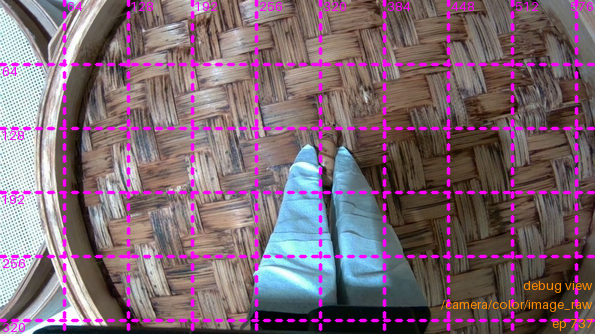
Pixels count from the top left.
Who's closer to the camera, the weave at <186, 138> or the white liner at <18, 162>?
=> The weave
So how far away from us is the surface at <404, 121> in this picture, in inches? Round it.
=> 5 inches
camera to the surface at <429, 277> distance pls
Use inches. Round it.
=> 5 inches
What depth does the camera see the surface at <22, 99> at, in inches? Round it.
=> 8 inches
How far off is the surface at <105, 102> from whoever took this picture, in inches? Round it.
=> 6 inches
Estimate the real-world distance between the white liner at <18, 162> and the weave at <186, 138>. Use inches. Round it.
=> 6 inches
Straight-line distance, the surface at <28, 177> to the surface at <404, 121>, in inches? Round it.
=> 10 inches
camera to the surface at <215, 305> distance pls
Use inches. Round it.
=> 6 inches
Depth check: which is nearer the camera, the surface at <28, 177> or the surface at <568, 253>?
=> The surface at <568, 253>
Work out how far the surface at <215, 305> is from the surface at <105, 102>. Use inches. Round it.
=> 4 inches
